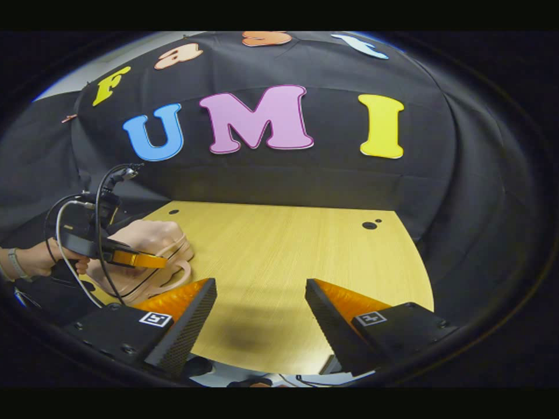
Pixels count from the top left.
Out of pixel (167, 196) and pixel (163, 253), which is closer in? pixel (163, 253)
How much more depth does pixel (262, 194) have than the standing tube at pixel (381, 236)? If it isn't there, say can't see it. can't see it
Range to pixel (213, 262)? 17.5 inches
